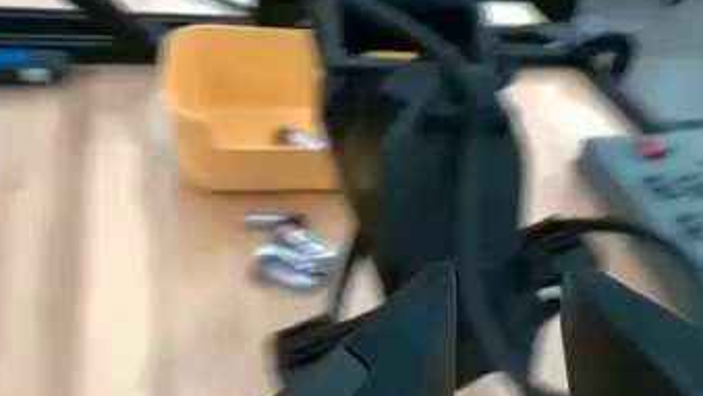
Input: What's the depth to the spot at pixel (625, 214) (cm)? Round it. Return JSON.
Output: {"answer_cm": 55}
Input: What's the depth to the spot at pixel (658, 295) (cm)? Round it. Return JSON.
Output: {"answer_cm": 50}
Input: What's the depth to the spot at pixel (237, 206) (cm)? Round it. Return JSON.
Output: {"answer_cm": 53}
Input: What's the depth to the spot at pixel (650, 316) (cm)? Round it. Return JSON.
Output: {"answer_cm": 8}
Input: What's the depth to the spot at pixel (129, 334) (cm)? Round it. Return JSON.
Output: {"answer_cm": 43}
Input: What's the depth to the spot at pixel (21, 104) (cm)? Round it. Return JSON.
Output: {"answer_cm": 59}
